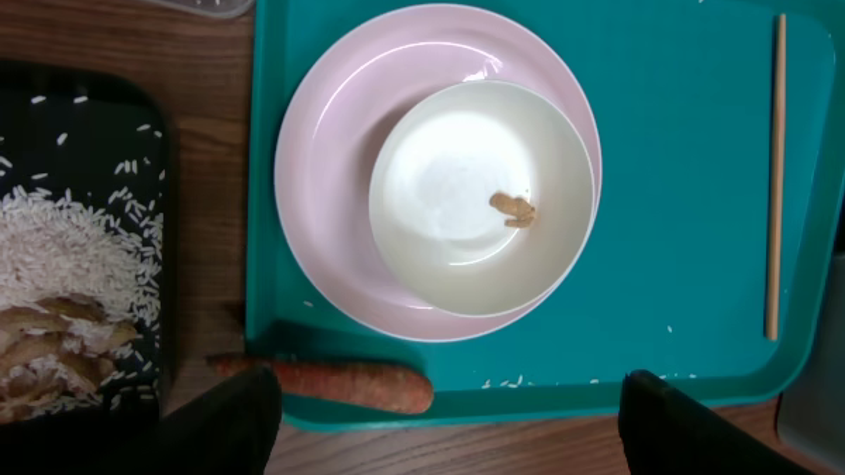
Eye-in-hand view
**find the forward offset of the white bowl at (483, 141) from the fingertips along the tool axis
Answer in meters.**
0.192 meters

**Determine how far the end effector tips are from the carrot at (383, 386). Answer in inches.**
7.0 inches

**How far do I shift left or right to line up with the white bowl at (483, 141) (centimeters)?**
right: 1.9 centimeters

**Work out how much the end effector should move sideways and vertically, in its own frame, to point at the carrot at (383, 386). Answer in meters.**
left: 0.038 meters, down: 0.123 meters

